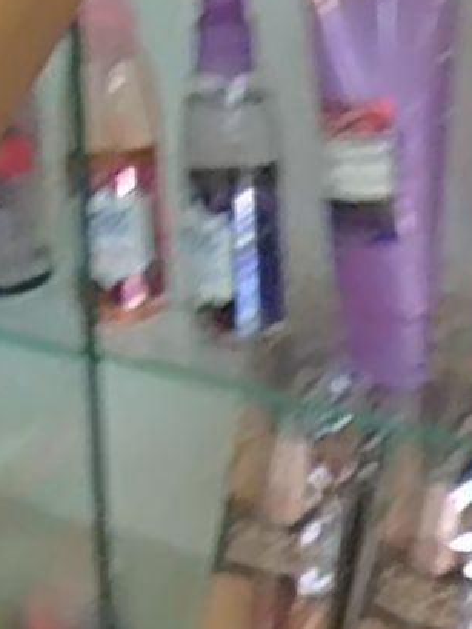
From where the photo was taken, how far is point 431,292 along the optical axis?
40.4 cm

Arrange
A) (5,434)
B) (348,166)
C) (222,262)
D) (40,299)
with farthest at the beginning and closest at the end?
1. (5,434)
2. (40,299)
3. (222,262)
4. (348,166)

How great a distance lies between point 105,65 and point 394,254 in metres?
0.133

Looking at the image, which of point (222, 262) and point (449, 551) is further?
point (449, 551)

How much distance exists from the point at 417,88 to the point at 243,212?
0.263 feet

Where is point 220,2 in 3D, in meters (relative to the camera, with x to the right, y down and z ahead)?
(-0.005, -0.107, 0.391)

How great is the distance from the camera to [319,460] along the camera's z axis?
52.9cm

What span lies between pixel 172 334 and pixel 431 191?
12.9 centimetres

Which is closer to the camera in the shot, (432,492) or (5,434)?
(432,492)

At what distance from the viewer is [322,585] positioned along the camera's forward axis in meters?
0.534

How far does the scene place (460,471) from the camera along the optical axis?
50.0 cm

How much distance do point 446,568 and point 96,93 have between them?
9.62 inches

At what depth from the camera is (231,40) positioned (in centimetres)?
39.9

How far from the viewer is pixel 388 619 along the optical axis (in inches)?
20.25

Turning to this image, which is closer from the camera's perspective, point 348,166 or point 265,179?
point 348,166

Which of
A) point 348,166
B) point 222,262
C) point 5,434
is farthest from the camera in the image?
point 5,434

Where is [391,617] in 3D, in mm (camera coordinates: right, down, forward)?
(65, 126, 512)

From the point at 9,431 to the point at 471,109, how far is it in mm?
494

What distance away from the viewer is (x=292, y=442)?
1.737 ft

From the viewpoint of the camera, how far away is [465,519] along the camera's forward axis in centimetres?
49.9

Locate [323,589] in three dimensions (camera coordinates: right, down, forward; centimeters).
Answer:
(3.8, 11.9, 53.3)

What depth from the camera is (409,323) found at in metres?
0.410

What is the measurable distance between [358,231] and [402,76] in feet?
0.185
